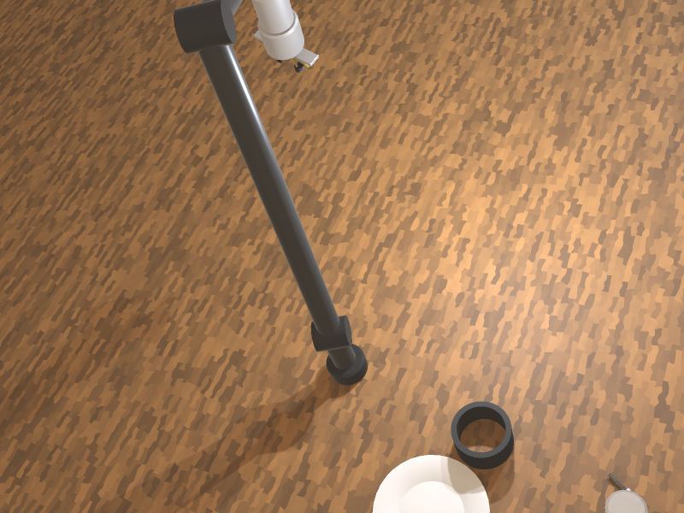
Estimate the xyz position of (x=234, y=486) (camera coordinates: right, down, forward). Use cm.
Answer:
(-17.9, 38.3, 135.7)

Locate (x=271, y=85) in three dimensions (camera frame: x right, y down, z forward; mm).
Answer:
(-167, -407, 1929)

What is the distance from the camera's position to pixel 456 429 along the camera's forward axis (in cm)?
127.5

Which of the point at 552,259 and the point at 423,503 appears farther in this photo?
the point at 552,259

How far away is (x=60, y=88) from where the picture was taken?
6.980ft

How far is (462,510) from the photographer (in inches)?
48.75

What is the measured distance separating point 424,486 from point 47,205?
1.115 meters

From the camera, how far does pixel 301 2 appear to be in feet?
6.852

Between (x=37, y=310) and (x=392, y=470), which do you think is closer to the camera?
(x=392, y=470)

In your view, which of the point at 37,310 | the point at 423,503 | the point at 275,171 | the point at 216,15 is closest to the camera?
the point at 216,15

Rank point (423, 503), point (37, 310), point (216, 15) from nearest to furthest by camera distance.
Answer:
1. point (216, 15)
2. point (423, 503)
3. point (37, 310)

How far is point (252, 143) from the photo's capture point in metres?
1.033

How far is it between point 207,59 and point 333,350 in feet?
1.873

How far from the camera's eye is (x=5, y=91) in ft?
7.148

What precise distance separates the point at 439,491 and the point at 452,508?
1.31 inches

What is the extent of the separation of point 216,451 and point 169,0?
1363 millimetres

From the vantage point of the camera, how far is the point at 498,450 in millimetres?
1233

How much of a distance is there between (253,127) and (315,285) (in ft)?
0.985

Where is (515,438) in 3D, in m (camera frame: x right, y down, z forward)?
(0.276, 0.288, 1.287)

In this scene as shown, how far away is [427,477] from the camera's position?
4.194 ft

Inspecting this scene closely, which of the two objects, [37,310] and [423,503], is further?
[37,310]

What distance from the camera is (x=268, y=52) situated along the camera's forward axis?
135.0 centimetres

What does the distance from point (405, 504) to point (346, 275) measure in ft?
1.514
